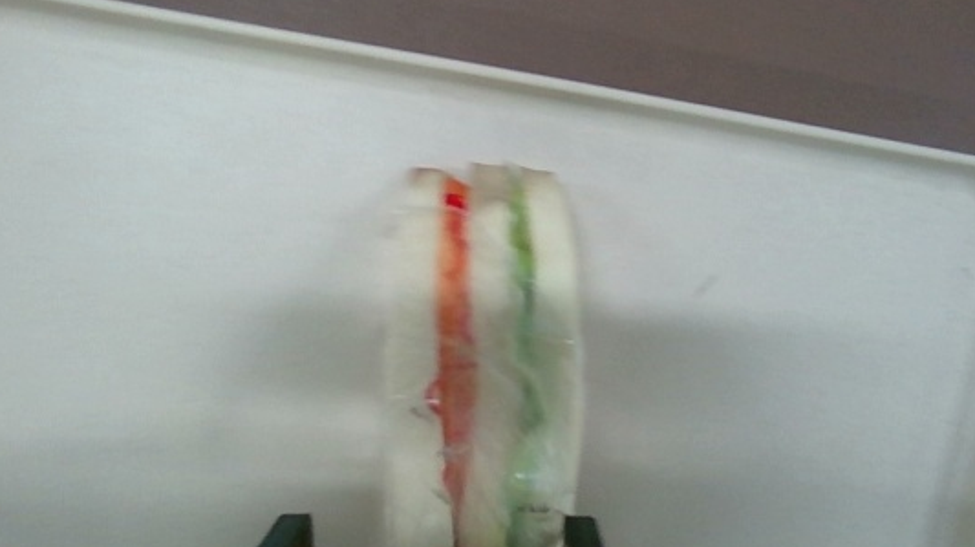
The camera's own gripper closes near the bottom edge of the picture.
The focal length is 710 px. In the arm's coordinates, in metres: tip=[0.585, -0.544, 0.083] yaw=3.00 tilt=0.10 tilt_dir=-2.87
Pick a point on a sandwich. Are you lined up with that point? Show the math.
Sandwich: pixel (480, 419)
Where the gripper would land: (440, 534)
Offset right in the image ~ 0.010 m
Offset up in the image ~ 0.026 m
Image right, in the arm's axes = (cos(yaw), sin(yaw)) = (cos(3.00), sin(3.00)) = (-0.990, 0.141)
Image up, in the arm's axes = (-sin(yaw), cos(yaw)) = (-0.141, -0.990)
Move = offset right * image right + offset up * image up = 0.010 * (-0.990, 0.141) + 0.026 * (-0.141, -0.990) = (-0.014, -0.024) m
Target = tip + move = (0.585, -0.544) + (-0.014, -0.024) = (0.571, -0.568) m
Distance to move = sqrt((-0.014)**2 + (-0.024)**2) = 0.028 m
Lined up (within 0.02 m)? 0.028 >= 0.02, so no
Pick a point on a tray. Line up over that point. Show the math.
Tray: pixel (141, 236)
Where the gripper would land: (440, 534)
Offset right in the image ~ -0.089 m
Offset up in the image ~ 0.071 m
Image right, in the arm's axes = (cos(yaw), sin(yaw)) = (cos(3.00), sin(3.00)) = (-0.990, 0.141)
Image up, in the arm's axes = (-sin(yaw), cos(yaw)) = (-0.141, -0.990)
Move = offset right * image right + offset up * image up = -0.089 * (-0.990, 0.141) + 0.071 * (-0.141, -0.990) = (0.078, -0.083) m
Target = tip + move = (0.585, -0.544) + (0.078, -0.083) = (0.663, -0.627) m
Distance to move = sqrt(0.078**2 + (-0.083)**2) = 0.114 m
Already lined up (within 0.02 m)? 0.114 >= 0.02, so no
